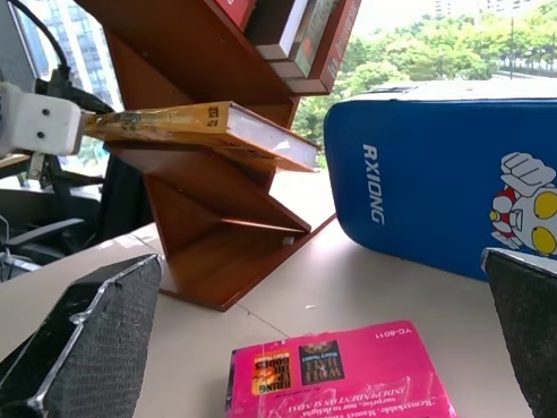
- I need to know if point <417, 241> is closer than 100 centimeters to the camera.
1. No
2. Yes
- 2
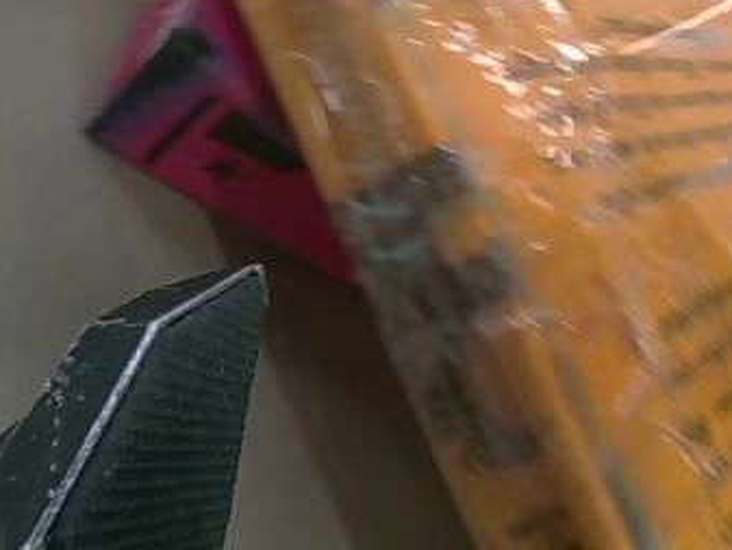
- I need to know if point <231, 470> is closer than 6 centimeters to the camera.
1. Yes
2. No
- 2
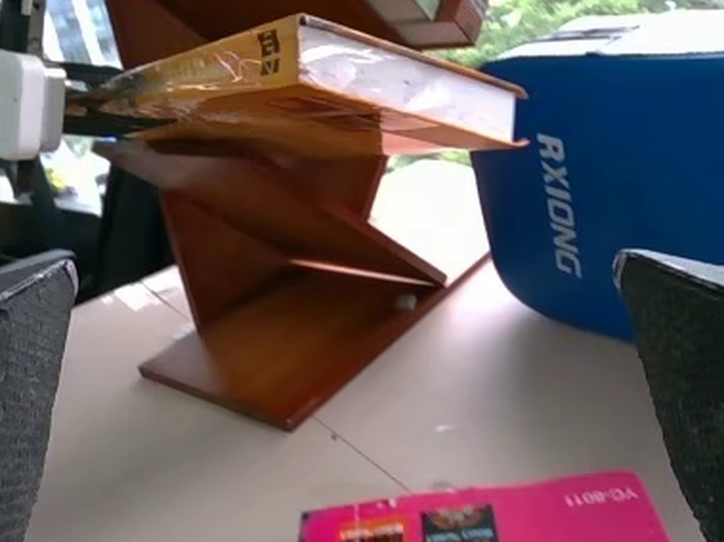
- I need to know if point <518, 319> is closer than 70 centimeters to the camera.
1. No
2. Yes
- 2
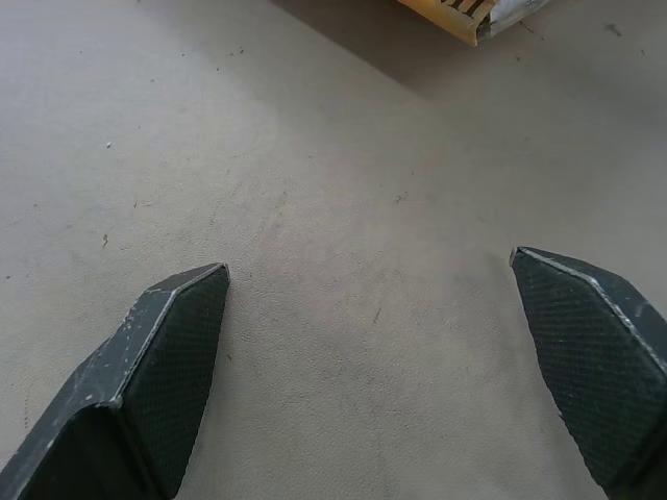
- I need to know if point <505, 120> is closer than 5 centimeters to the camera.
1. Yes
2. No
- 2
